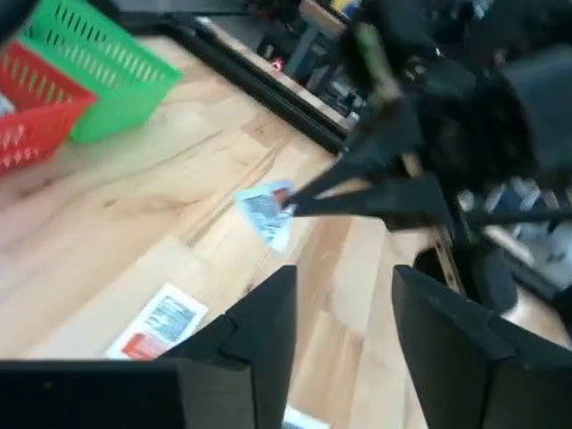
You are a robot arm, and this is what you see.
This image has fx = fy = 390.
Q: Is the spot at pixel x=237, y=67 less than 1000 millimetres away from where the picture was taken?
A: yes
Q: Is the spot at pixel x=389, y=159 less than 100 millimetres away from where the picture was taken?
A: no
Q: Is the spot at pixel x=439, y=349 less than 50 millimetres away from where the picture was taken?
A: no
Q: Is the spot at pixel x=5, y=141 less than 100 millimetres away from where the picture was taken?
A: no
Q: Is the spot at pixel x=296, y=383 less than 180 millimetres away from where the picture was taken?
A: no
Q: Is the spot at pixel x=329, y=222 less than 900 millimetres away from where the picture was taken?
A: yes
